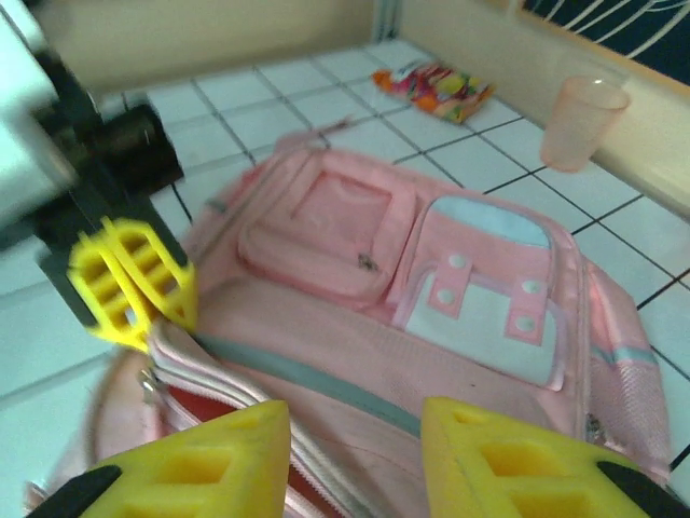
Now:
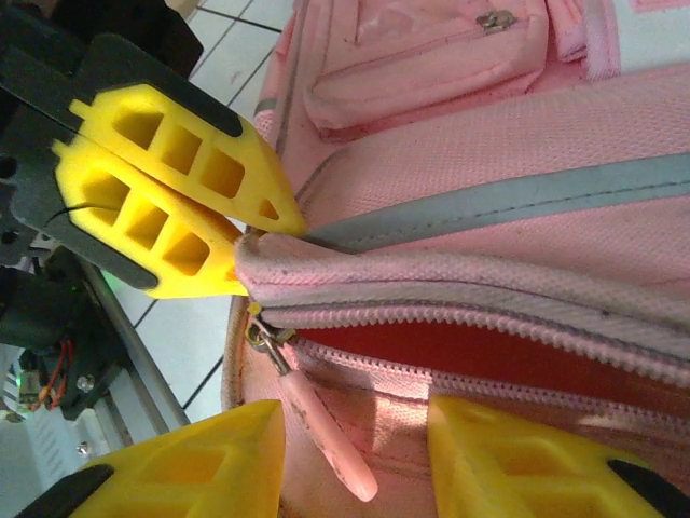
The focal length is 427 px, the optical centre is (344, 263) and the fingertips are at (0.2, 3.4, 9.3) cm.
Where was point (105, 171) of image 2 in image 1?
[101, 257]
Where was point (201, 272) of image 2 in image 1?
[124, 329]
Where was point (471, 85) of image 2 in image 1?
[333, 290]
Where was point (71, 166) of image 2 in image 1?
[86, 249]
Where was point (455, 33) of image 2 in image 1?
[344, 255]
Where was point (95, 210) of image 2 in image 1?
[82, 273]
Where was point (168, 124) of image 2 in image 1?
[149, 247]
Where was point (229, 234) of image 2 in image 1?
[151, 315]
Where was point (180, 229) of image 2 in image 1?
[125, 303]
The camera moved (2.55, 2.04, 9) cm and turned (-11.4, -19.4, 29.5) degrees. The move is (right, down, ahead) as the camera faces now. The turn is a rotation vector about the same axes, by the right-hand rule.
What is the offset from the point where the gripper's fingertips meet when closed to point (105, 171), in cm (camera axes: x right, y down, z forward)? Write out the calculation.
Match in image 1: (101, 257)
Lens distortion: small
Without the rotation = (101, 257) rotated by (11.4, 19.4, -29.5) degrees = (266, 253)
Parallax in x = 266 - 105 = 161 px
Pixels from centre = 266 - 344 = -78 px
Depth = (focal length * move right - pixels from centre * move ahead) / parallax = (427 * 2.55 - (-78) * 9) / 161 = (1088.85 - (-702)) / 161 = 1790.85 / 161 = 11.1 cm
Right of the camera = (x - centre x) * depth / focal length = (105 - 344) * 11.1 / 427 = -6.2 cm
Down from the camera = (y - centre y) * depth / focal length = (171 - 263) * 11.1 / 427 = -2.4 cm
Offset = (right, down, depth) - fingertips = (-6.2, -2.4, 11.1) - (0.2, 3.4, 9.3) = (-6.4, -5.8, 1.8) cm
If I closed now, would that point be between the fingertips? no
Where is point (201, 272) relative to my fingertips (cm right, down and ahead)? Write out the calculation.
Match in image 1: (124, 329)
Lens distortion: small
Without the rotation = (124, 329) rotated by (11.4, 19.4, -29.5) degrees = (315, 298)
Parallax in x = 315 - 201 = 114 px
Pixels from centre = 315 - 344 = -29 px
Depth = (focal length * move right - pixels from centre * move ahead) / parallax = (427 * 2.55 - (-29) * 9) / 114 = (1088.85 - (-261)) / 114 = 1349.85 / 114 = 11.8 cm
Right of the camera = (x - centre x) * depth / focal length = (201 - 344) * 11.8 / 427 = -4.0 cm
Down from the camera = (y - centre y) * depth / focal length = (272 - 263) * 11.8 / 427 = 0.2 cm
Offset = (right, down, depth) - fingertips = (-4.0, 0.2, 11.8) - (0.2, 3.4, 9.3) = (-4.2, -3.2, 2.5) cm
If I closed now, would that point be between the fingertips? no
